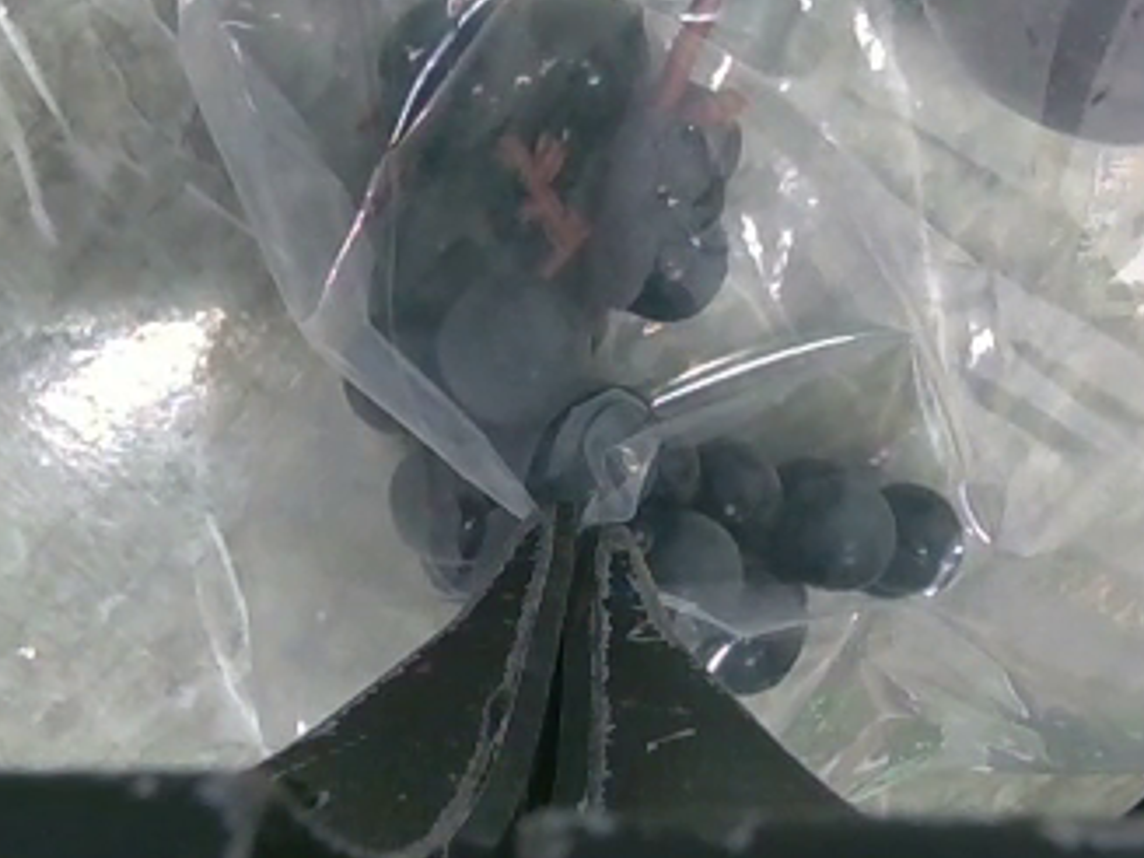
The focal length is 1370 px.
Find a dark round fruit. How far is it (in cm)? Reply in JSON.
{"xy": [928, 534], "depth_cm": 23.9}
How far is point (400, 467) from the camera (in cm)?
21.6
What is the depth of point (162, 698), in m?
0.221
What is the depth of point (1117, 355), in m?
0.263
